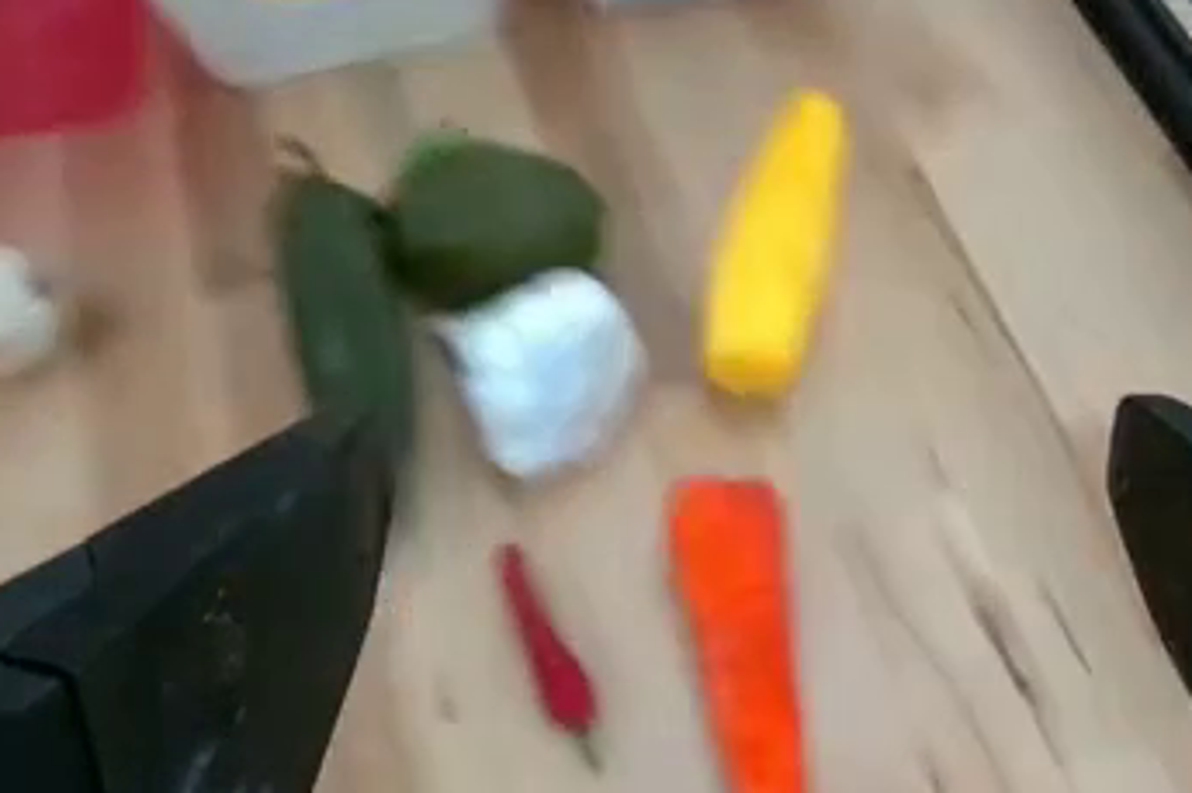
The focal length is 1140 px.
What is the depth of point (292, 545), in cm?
8.2
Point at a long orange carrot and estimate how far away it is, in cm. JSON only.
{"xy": [722, 517], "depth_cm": 32.0}
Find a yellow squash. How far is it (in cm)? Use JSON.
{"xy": [767, 257], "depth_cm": 36.0}
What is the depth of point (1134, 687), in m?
0.33
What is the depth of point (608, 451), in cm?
36.6
